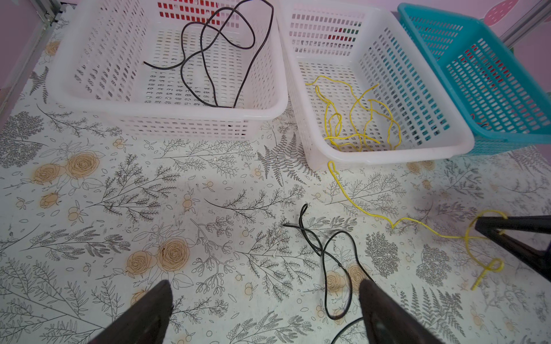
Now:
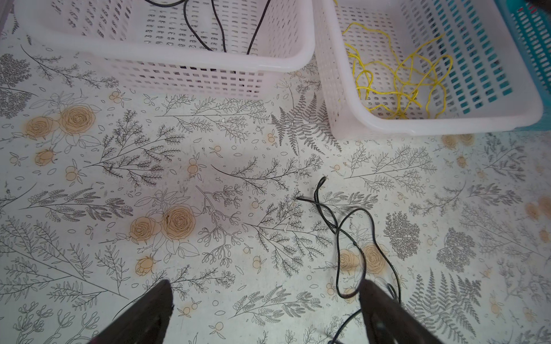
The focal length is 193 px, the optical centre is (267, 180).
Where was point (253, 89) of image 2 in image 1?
[240, 132]
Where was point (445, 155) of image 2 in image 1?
[411, 179]
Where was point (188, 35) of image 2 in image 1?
[184, 90]
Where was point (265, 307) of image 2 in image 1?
[258, 334]
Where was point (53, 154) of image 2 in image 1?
[57, 197]
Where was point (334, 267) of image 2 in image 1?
[322, 288]
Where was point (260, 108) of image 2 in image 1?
[247, 147]
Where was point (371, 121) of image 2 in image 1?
[337, 155]
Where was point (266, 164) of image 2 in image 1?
[254, 196]
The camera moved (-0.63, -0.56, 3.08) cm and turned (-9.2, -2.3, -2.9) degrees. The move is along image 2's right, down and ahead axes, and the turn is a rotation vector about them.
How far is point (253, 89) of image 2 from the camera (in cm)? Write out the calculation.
Same point in image 1: (240, 132)
Lens distortion: small, but non-square pixels can throw off triangulation
Estimated depth: about 25.4 cm
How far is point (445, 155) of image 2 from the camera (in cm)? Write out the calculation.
Same point in image 1: (411, 179)
Lens distortion: small
Corrected for the turn = (411, 179) rotated by (9.2, 2.3, 2.9) degrees = (426, 155)
Disparity in x = 426 - 445 = -19 px
Pixels from centre = 426 - 267 = 159 px
Depth = (focal length * move right - pixels from centre * move ahead) / disparity = (193 * (-0.63) - 159 * 3.08) / (-19) = (-121.59 - 489.72) / (-19) = -611.31 / (-19) = 32.2 cm
